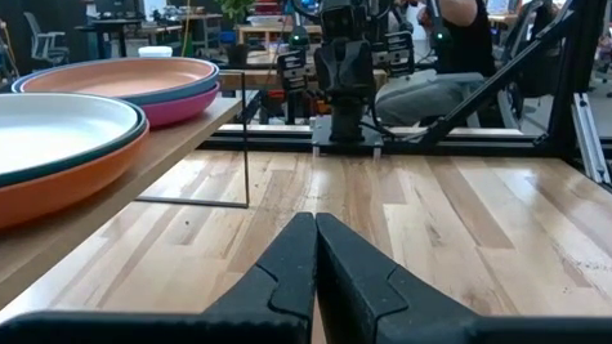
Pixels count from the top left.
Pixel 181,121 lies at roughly 39.3 cm from the camera.
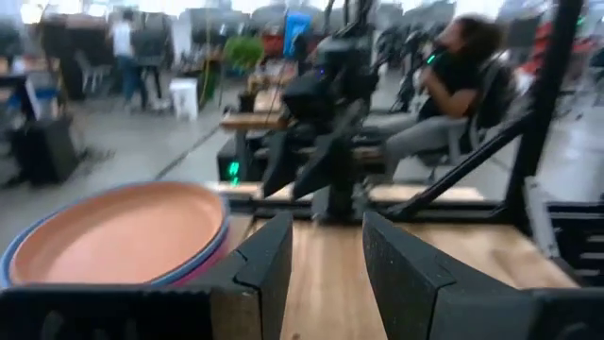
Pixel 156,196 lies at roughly 37.1 cm from the camera.
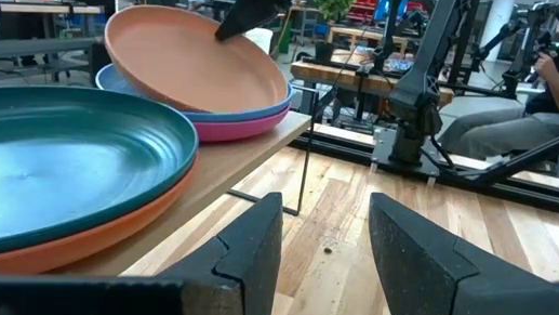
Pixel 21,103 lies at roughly 27.2 cm from the camera.
